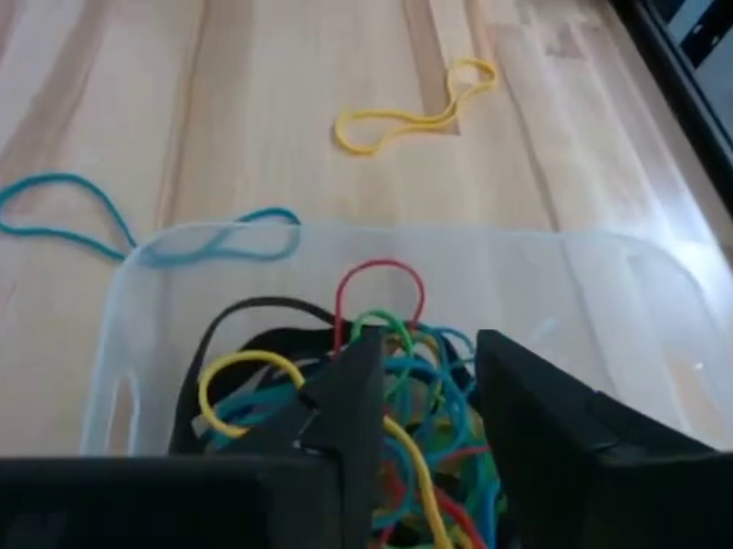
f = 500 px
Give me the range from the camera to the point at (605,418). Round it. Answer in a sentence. Relative to the camera, the point at (605,418) sits at a depth of 7 cm.
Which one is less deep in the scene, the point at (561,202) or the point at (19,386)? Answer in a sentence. Out of the point at (561,202) and the point at (19,386), closest to the camera is the point at (19,386).
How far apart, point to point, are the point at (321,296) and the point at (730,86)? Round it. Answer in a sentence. The vector from the point at (321,296) to the point at (730,86) has a length of 239 cm.
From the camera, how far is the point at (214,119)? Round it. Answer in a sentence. In camera coordinates, the point at (214,119) has a depth of 29 cm.
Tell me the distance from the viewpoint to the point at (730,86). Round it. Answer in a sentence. The camera is separated from the point at (730,86) by 192 cm.
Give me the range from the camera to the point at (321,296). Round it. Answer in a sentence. Along the camera's viewing axis, the point at (321,296) is 24 cm out.
